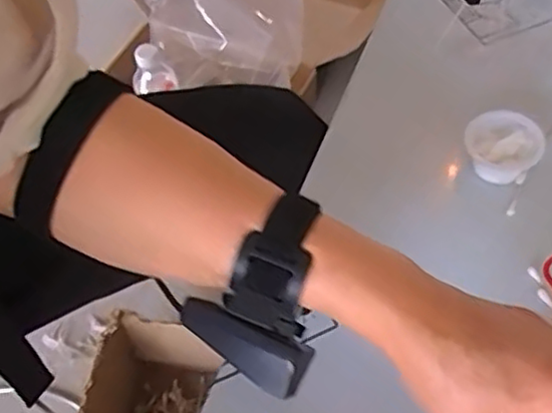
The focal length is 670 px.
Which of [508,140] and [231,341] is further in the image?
[508,140]

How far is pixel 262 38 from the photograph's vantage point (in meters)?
1.084

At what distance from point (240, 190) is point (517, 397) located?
162mm

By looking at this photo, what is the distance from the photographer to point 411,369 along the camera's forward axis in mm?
307

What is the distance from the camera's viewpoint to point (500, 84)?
1.748 feet

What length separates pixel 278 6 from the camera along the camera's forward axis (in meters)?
1.088

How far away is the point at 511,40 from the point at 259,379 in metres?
0.367

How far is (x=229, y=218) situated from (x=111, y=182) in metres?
0.057

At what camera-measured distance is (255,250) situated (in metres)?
0.320

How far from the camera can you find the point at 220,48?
1126 millimetres

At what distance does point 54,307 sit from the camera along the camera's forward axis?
0.458 metres

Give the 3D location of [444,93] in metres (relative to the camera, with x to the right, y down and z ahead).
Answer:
(0.140, -0.094, 0.545)

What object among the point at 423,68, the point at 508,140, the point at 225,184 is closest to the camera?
the point at 225,184

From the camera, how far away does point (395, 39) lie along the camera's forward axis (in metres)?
0.580

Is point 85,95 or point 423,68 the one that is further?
point 423,68

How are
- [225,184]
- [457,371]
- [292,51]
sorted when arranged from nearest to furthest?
[457,371], [225,184], [292,51]

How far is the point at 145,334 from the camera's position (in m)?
0.799

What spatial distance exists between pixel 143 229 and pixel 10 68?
0.300 ft

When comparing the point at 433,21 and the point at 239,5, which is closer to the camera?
the point at 433,21

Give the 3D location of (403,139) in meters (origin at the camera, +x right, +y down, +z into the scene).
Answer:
(0.102, -0.053, 0.528)

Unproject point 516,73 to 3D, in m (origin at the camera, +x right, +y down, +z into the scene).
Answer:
(0.197, -0.109, 0.533)

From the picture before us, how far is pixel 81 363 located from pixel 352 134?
559 mm

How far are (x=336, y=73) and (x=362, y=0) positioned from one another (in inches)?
12.88
